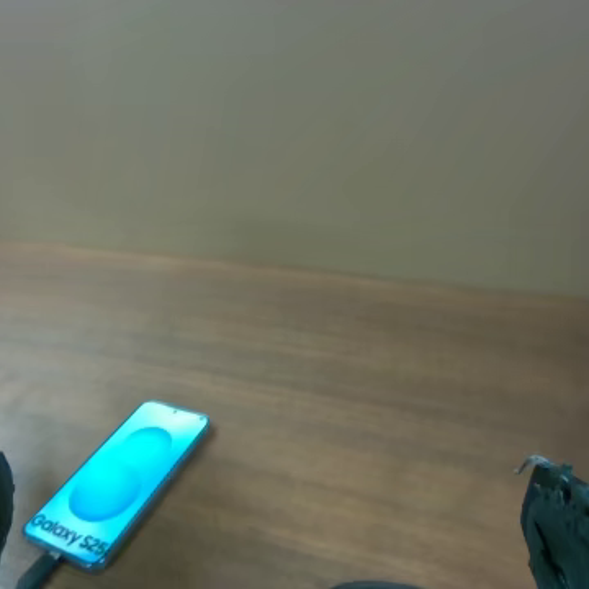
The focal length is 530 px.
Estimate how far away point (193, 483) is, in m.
0.39
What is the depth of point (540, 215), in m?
0.57
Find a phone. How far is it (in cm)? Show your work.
Position in the image: (84, 522)
Endpoints: (58, 552), (192, 412)
Size in pixels = sqrt((192 - 58)^2 + (552 - 412)^2) = 194 px
Physical size ≈ 14.3 cm
Depth = focal length * physical size / size in pixels = 530 * 14.3 / 194 = 39.1 cm
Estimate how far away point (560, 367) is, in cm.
49.5
